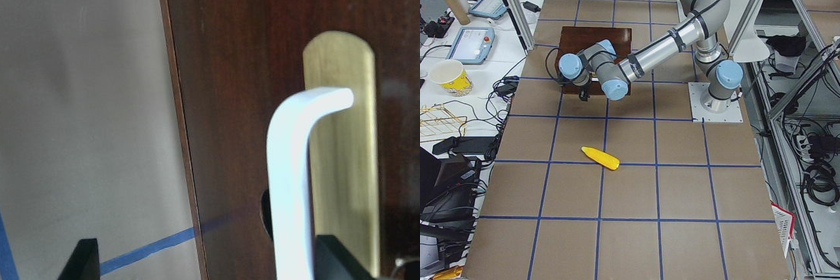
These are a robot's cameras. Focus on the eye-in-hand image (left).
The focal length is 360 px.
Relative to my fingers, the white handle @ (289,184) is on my right.
